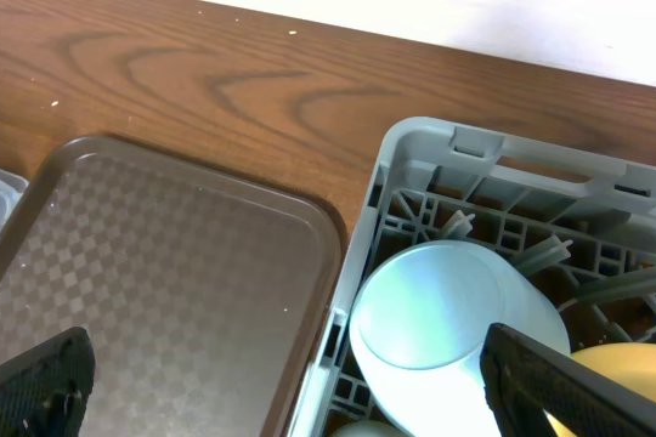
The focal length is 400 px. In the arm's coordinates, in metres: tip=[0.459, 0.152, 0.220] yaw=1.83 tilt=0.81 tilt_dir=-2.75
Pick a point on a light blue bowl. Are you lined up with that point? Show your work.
Light blue bowl: at (442, 322)
Spot straight below the gripper: (313, 366)
Gap right in the picture ≈ 0.068 m
Gap up in the picture ≈ 0.021 m
Picture right, in the arm's axes = (cos(yaw), sin(yaw)) = (cos(1.83), sin(1.83)) = (-0.256, 0.967)
Picture up, in the arm's axes = (-sin(yaw), cos(yaw)) = (-0.967, -0.256)
Move = gap right · picture right + gap up · picture up = 0.068 · (-0.256, 0.967) + 0.021 · (-0.967, -0.256) = (-0.038, 0.060) m
Target = tip + move = (0.459, 0.152) + (-0.038, 0.060) = (0.421, 0.212) m
Distance to move = √((-0.038)² + 0.060²) = 0.071 m
Lined up (within 0.02 m)? 0.071 ≥ 0.02, so no
